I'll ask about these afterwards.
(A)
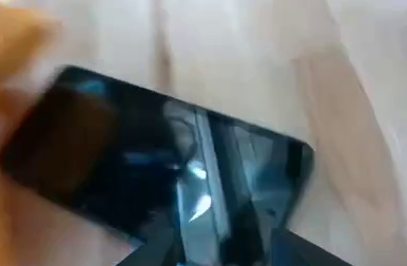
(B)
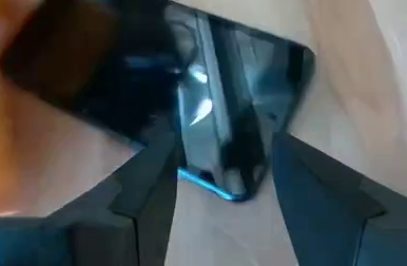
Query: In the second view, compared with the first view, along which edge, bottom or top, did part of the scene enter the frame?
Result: Bottom.
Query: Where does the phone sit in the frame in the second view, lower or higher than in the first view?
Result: Higher.
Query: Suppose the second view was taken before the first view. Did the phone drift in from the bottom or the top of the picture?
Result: The top.
